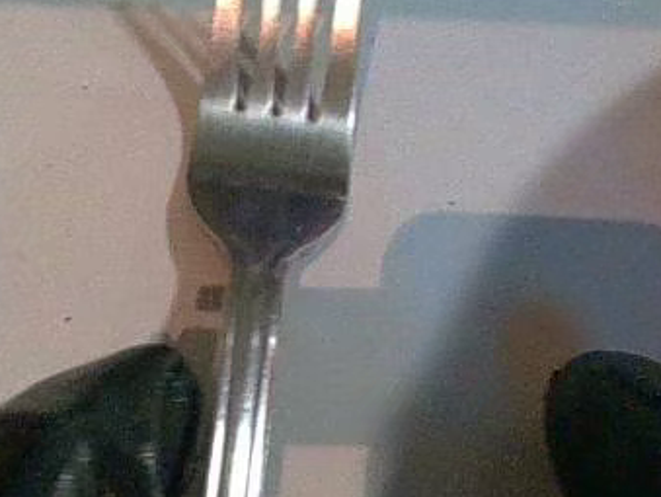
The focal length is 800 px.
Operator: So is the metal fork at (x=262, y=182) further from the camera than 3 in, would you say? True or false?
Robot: true
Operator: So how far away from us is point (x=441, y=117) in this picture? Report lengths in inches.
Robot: The depth is 5.0 in.
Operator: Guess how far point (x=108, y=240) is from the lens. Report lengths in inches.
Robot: About 4.4 in.
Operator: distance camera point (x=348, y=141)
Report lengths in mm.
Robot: I'd say 117 mm.
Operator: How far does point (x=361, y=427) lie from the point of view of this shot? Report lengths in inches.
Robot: 4.0 in from the camera.
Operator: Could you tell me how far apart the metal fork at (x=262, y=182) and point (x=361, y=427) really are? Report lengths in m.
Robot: approx 0.038 m
